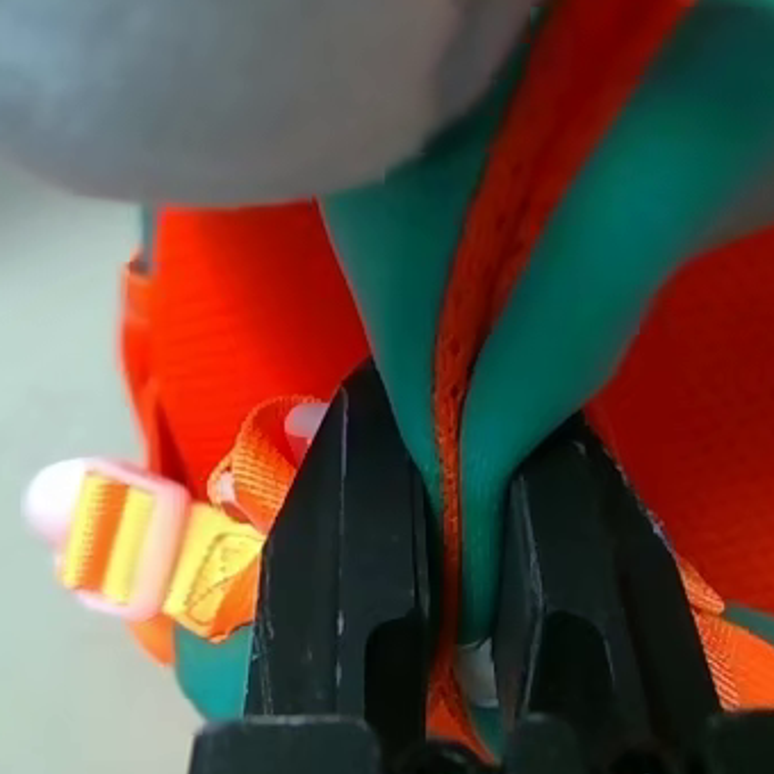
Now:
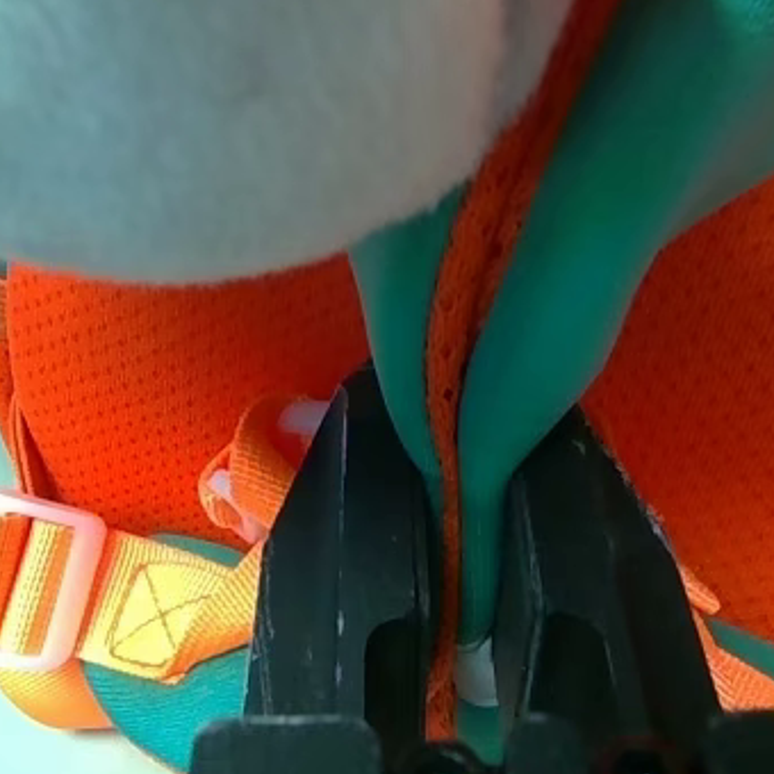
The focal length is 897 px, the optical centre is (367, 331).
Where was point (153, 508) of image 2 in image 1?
hidden
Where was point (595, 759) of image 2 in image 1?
on the gripper
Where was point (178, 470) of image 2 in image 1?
hidden
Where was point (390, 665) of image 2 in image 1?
on the gripper
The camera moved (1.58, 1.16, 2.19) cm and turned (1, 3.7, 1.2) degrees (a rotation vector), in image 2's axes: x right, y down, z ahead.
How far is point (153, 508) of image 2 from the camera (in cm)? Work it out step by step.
In image 1: hidden, so can't triangulate
Depth ≈ 15.5 cm
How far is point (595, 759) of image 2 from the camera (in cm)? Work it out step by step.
In image 1: it moves with the camera, so can't triangulate
Depth ≈ 6.3 cm
